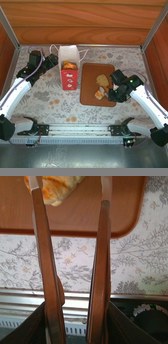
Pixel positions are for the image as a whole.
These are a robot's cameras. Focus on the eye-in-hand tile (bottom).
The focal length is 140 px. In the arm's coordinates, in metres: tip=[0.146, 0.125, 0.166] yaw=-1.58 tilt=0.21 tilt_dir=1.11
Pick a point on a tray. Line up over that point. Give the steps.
Tray: pixel (65, 219)
Going straight down, the gripper lands at: (76, 306)
Gap right in the image ≈ -0.044 m
Gap up in the image ≈ 0.046 m
Image right, in the arm's axes = (cos(yaw), sin(yaw)) = (cos(-1.58), sin(-1.58)) = (-0.009, -1.000)
Image up, in the arm's axes = (-sin(yaw), cos(yaw)) = (1.000, -0.009)
Move = gap right * image right + gap up * image up = -0.044 * (-0.009, -1.000) + 0.046 * (1.000, -0.009) = (0.046, 0.044) m
Goal = tip + move = (0.146, 0.125) + (0.046, 0.044) = (0.192, 0.169) m
Length of the move = sqrt(0.046^2 + 0.044^2) = 0.064 m
Lined up to begin with (within 0.02 m)? 0.064 >= 0.02, so no
